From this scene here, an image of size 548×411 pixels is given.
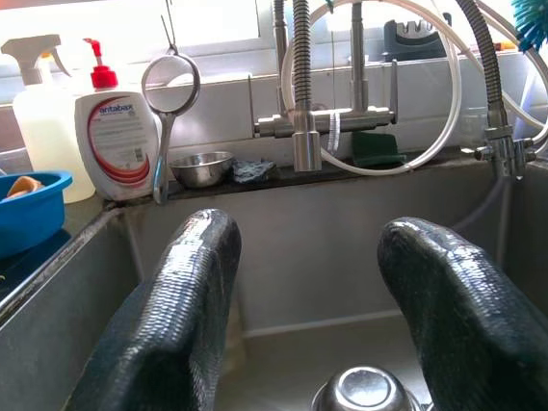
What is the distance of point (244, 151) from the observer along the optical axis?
1.761 feet

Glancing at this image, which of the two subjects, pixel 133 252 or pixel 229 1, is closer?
pixel 133 252

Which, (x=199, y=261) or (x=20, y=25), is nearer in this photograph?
(x=199, y=261)

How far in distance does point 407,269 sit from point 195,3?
1.909ft

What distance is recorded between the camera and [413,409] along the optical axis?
41.1 centimetres

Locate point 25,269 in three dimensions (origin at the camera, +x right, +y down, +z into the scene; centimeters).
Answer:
(-20.6, 5.3, 32.4)

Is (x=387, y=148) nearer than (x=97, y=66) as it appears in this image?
No

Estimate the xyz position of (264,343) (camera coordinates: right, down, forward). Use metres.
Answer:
(-0.014, 0.197, 0.552)

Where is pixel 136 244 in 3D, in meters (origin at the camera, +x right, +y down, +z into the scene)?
(-0.180, 0.050, 0.509)

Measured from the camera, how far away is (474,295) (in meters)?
0.062

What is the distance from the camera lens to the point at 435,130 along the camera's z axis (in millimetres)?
551

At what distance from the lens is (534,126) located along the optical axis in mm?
469

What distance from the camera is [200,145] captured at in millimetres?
532

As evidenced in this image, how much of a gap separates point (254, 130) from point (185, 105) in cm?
9.5

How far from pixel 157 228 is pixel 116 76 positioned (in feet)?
0.638

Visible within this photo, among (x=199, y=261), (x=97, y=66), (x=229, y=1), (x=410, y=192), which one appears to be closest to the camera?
(x=199, y=261)

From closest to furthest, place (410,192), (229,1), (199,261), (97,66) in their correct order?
(199,261) → (97,66) → (410,192) → (229,1)

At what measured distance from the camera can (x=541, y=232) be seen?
466 mm

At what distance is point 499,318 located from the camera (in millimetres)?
58

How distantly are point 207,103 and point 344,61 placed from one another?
0.190m

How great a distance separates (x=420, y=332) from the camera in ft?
0.262

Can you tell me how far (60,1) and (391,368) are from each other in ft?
2.069

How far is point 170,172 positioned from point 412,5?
0.367 meters
